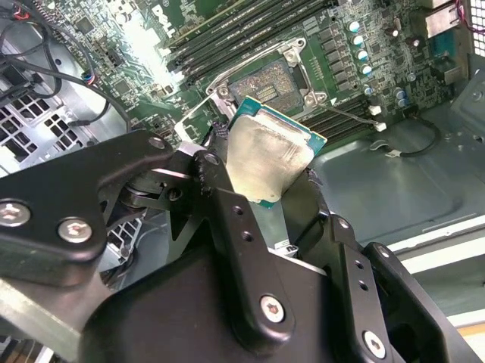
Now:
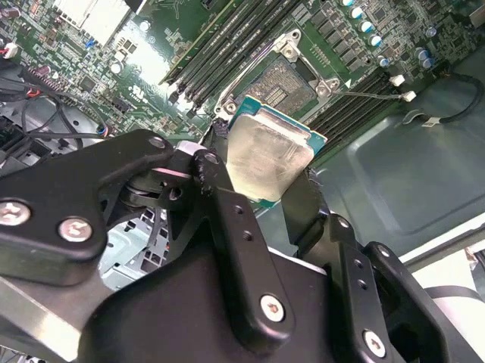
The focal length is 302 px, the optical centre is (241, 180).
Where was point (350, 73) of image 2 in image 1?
[337, 92]
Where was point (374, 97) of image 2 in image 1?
[354, 119]
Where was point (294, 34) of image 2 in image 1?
[299, 42]
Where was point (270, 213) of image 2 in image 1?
hidden
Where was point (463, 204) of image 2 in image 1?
[405, 226]
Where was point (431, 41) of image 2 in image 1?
[409, 85]
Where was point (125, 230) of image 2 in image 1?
hidden
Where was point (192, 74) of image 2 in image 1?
[196, 49]
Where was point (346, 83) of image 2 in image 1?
[332, 100]
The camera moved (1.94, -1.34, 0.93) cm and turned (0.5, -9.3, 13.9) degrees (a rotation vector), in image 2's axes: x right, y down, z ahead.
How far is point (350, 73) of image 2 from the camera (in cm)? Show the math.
Match in image 1: (337, 92)
Lens distortion: small
Corrected for the turn = (337, 92) rotated by (-0.5, 9.3, -13.9) degrees = (368, 62)
Disparity in x = 368 - 350 = 18 px
Pixels from centre = 368 - 241 = 127 px
Depth = (focal length * move right - pixels from centre * move ahead) / disparity = (302 * 1.94 - 127 * 0.93) / 18 = (585.88 - 118.11) / 18 = 467.77 / 18 = 26.0 cm
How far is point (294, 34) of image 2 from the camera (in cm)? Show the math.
Match in image 1: (299, 42)
Lens distortion: small
Corrected for the turn = (299, 42) rotated by (-0.5, 9.3, -13.9) degrees = (315, 24)
Disparity in x = 315 - 294 = 21 px
Pixels from centre = 315 - 241 = 74 px
Depth = (focal length * move right - pixels from centre * move ahead) / disparity = (302 * 1.94 - 74 * 0.93) / 21 = (585.88 - 68.82) / 21 = 517.06 / 21 = 24.6 cm
